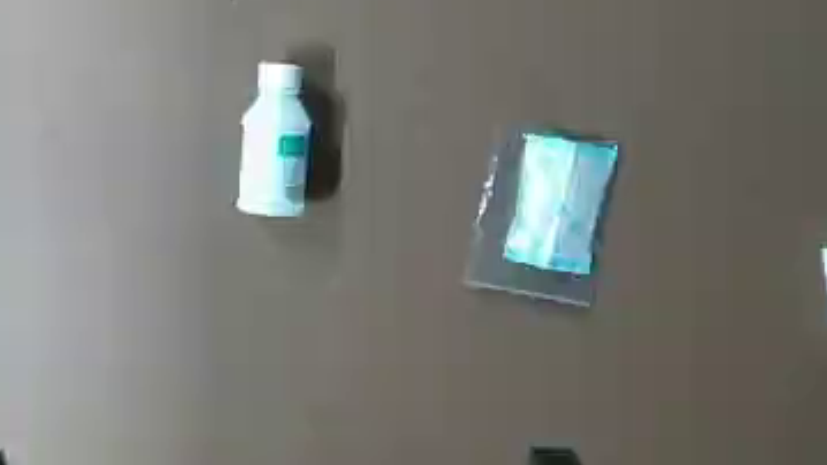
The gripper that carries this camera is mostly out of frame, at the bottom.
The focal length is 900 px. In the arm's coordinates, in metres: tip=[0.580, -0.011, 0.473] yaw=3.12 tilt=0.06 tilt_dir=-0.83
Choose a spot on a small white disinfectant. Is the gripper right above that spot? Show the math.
Small white disinfectant: pixel (272, 125)
Going straight down, the gripper lands at: (344, 176)
Gap right in the image ≈ -0.045 m
Gap up in the image ≈ 0.038 m
Image right, in the arm's axes = (cos(yaw), sin(yaw)) = (cos(3.12), sin(3.12)) = (-1.000, 0.022)
Image up, in the arm's axes = (-sin(yaw), cos(yaw)) = (-0.022, -1.000)
Move = gap right · image right + gap up · image up = -0.045 · (-1.000, 0.022) + 0.038 · (-0.022, -1.000) = (0.044, -0.039) m
Target = tip + move = (0.580, -0.011) + (0.044, -0.039) = (0.624, -0.050) m
Length of the move = √(0.044² + (-0.039)²) = 0.059 m
Lined up (within 0.02 m)? 0.059 ≥ 0.02, so no
